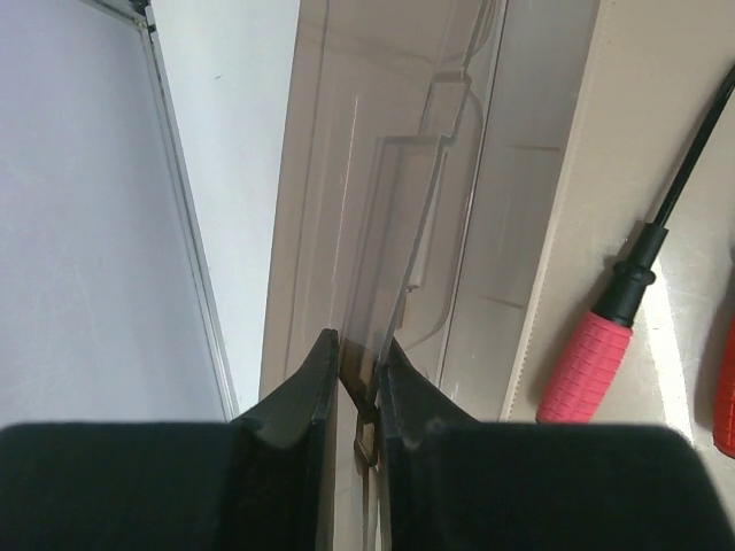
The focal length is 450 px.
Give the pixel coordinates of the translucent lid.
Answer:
(396, 207)

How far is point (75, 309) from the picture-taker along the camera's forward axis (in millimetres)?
426

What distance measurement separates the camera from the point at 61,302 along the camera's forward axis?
1.359ft

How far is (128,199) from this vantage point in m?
0.502

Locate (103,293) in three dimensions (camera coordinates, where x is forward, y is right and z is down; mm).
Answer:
(457, -277, 11)

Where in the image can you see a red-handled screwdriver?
[592, 358]

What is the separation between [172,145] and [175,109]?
5.0cm

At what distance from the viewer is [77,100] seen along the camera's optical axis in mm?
462

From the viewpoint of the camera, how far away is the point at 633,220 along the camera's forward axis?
1.190ft

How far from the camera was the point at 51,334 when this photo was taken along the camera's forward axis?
0.402 metres

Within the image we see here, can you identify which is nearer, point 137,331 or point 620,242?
point 620,242

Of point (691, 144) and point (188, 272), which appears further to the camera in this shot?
point (188, 272)

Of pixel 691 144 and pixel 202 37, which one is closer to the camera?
pixel 691 144

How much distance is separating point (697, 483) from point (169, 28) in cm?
60.9

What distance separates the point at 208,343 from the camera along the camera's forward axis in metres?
0.566

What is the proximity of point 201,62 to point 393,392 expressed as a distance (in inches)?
20.39

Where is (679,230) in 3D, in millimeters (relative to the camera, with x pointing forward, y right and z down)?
(356, 248, -43)

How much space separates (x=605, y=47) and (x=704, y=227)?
0.542 ft

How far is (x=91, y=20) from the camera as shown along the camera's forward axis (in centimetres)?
49.3
